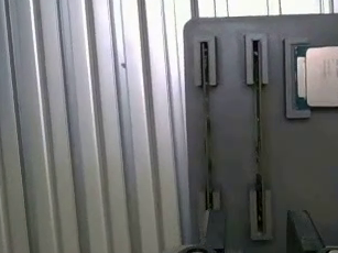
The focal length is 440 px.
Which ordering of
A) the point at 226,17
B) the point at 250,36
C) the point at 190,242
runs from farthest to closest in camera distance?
1. the point at 190,242
2. the point at 226,17
3. the point at 250,36

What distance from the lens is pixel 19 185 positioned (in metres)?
0.355

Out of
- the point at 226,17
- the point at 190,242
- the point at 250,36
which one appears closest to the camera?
the point at 250,36

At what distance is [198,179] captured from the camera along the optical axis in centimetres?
32.9

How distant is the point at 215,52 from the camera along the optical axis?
0.997ft

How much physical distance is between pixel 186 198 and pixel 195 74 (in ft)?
0.327

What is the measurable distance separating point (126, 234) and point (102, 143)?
74 millimetres

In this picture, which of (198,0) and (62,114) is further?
(62,114)

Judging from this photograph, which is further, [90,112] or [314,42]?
[90,112]

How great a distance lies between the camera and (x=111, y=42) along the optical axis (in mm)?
334

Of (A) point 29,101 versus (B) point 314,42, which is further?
(A) point 29,101

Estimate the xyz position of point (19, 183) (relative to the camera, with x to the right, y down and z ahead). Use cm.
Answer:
(-11.5, 4.3, 35.5)

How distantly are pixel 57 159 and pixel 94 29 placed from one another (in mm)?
105

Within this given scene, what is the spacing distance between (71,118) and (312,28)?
0.639 ft

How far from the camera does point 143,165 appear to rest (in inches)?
13.42

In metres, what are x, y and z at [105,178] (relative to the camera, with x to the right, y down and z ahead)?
(-0.048, 0.040, 0.346)

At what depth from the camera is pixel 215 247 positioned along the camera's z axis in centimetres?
12.1

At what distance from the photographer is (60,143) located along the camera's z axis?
34.8 centimetres

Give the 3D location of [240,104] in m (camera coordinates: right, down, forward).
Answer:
(0.053, -0.017, 0.318)

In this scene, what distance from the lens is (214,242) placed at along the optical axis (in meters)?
0.125

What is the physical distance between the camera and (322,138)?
312 mm

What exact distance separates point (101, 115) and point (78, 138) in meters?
0.025

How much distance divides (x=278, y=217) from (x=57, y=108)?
0.188 m
